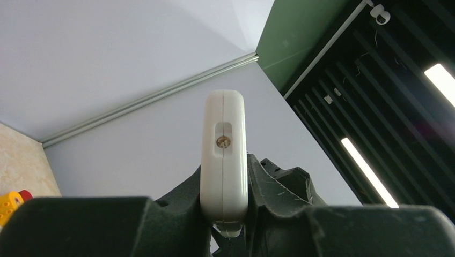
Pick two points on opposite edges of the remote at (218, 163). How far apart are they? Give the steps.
True size: about 1.7 cm
Edge pixels: (201, 163), (247, 163)
Size in pixels = 247 - 201 = 46 px
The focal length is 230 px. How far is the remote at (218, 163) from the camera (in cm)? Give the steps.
Distance from the camera = focal length * true size / size in pixels = 230 * 1.7 / 46 = 8.5 cm
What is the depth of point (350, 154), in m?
2.442
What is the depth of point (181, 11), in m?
0.660
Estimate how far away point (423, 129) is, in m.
1.888
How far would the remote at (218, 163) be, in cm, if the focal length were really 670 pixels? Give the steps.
Distance from the camera = focal length * true size / size in pixels = 670 * 1.7 / 46 = 24.8 cm
